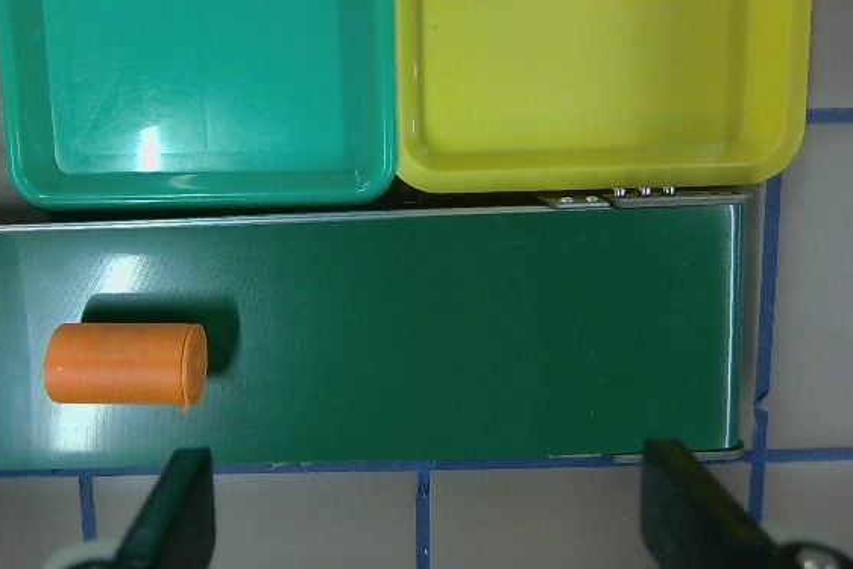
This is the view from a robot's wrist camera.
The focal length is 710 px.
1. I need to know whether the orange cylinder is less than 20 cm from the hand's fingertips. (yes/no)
no
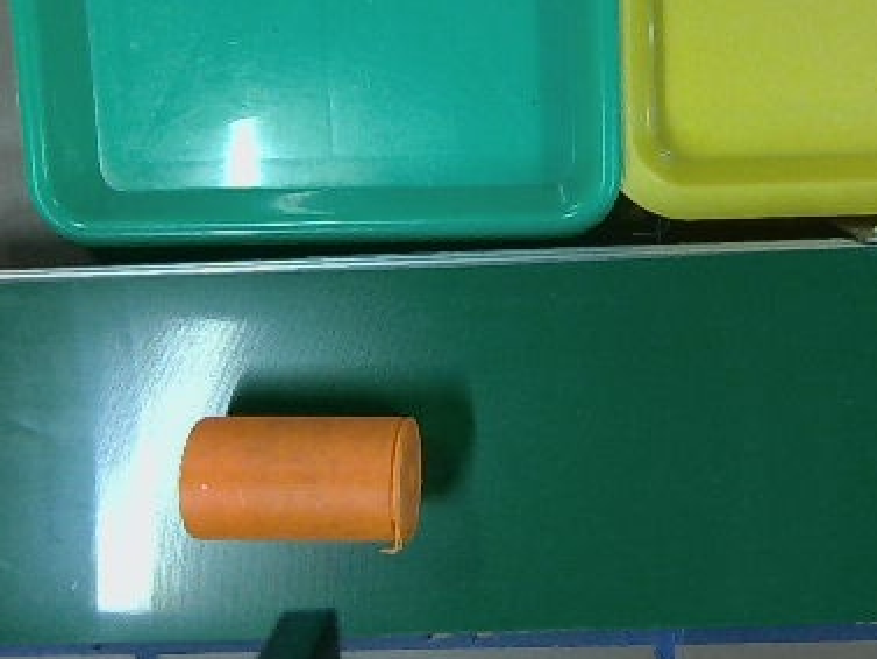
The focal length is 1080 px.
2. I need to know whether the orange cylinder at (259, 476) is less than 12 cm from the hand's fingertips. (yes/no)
no
